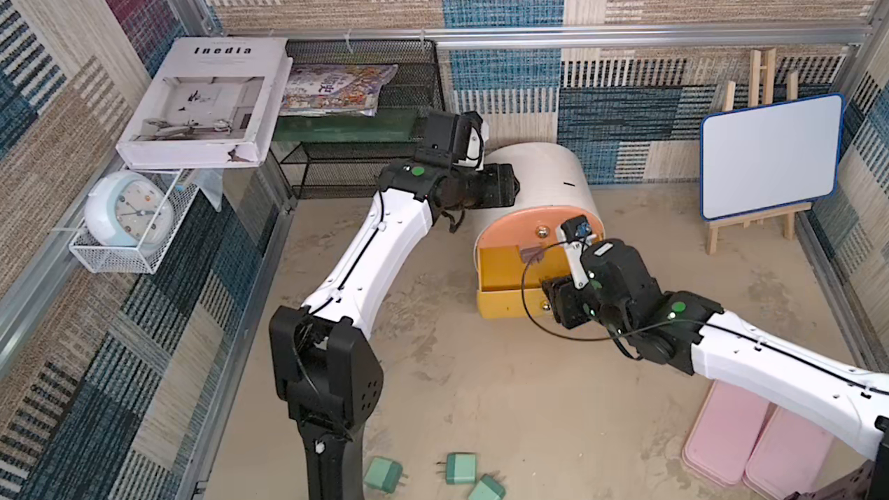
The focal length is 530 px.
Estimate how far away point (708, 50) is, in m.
1.02
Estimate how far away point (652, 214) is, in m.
1.19
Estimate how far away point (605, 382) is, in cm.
94.3
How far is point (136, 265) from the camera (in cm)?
65.4
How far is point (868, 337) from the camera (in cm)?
102.7
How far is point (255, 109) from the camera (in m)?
0.76
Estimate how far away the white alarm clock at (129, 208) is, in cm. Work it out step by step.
Endpoints: (129, 170), (129, 247)
Real size ~ 9.7 cm
Apparent size = 247 - 170 = 77 px
Distance = focal length * real size / apparent size = 530 * 9.7 / 77 = 66.8 cm
